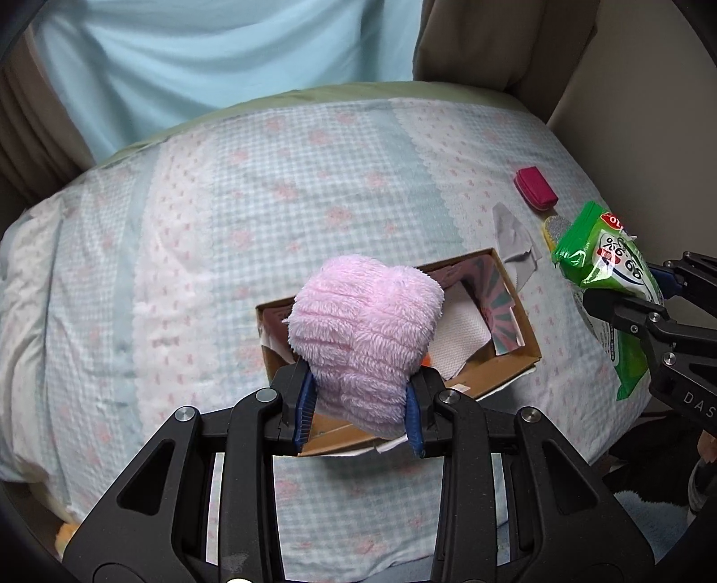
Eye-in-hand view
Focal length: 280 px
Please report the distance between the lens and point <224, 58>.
58.3 centimetres.
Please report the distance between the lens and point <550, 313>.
41.3 centimetres.
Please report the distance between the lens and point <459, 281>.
40.7 centimetres.
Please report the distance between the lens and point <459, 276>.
39.0 centimetres.
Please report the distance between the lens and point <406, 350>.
8.6 centimetres.
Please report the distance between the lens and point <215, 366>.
35.1 centimetres.
